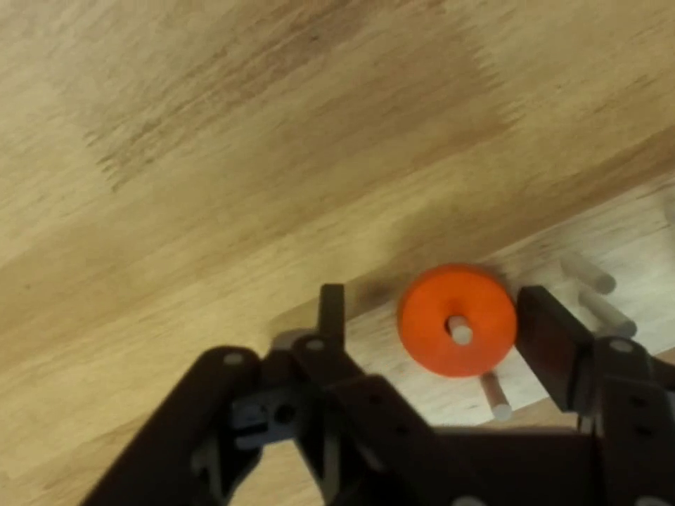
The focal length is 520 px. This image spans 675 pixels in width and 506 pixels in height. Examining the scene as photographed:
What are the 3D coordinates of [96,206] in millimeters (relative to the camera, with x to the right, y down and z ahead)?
(-87, -17, 187)

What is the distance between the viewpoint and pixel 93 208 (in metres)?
0.187

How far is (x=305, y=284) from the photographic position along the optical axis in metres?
0.185

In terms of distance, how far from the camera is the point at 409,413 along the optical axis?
0.091m

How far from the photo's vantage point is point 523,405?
18.6 centimetres

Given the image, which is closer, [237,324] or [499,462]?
[499,462]

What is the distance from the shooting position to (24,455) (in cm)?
21.4

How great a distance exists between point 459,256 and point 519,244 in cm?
2.0

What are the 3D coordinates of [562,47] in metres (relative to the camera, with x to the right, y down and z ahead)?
(0.070, -0.064, 0.161)

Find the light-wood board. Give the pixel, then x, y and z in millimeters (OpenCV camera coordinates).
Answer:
(652, 296), at (105, 14, 173)

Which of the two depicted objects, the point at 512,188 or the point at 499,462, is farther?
the point at 512,188

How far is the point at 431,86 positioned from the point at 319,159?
4.3 centimetres

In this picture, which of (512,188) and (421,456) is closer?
(421,456)

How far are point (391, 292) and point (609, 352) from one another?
0.078 metres

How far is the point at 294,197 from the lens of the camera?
7.04 inches

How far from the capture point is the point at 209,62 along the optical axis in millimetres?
172

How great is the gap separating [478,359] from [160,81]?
13.9 cm

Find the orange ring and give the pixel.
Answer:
(457, 320)

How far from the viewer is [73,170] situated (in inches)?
7.26
